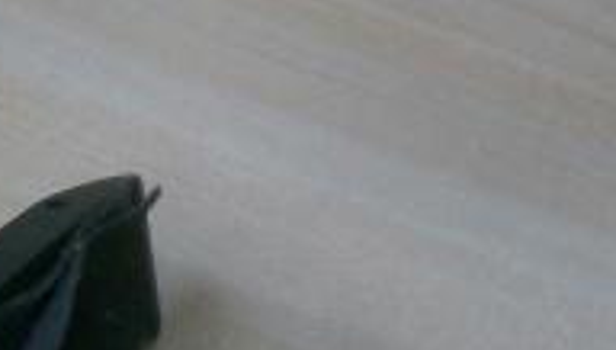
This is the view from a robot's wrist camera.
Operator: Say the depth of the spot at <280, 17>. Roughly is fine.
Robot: Around 12 cm
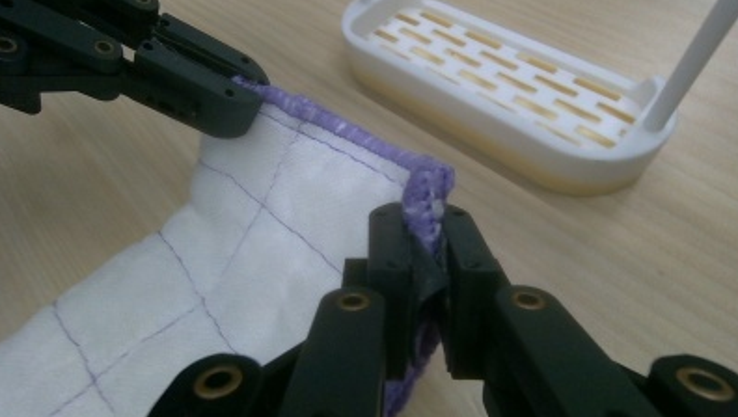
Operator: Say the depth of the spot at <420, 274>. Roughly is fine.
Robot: Around 8 cm
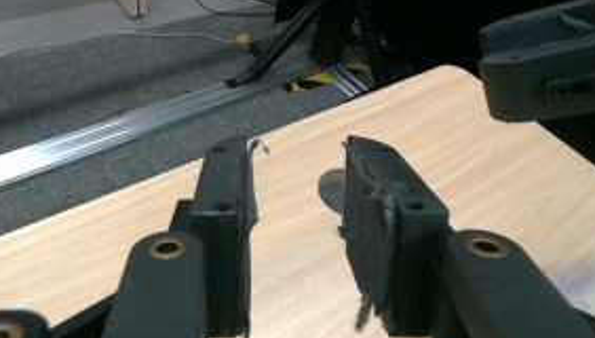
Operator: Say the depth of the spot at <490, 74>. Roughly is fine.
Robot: Around 16 cm
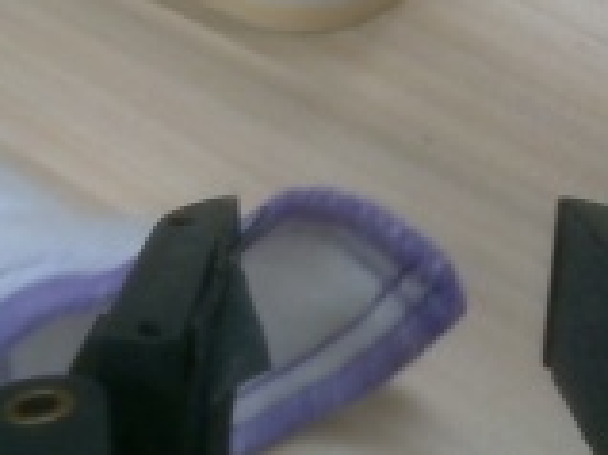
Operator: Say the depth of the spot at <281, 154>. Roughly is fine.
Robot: Around 19 cm
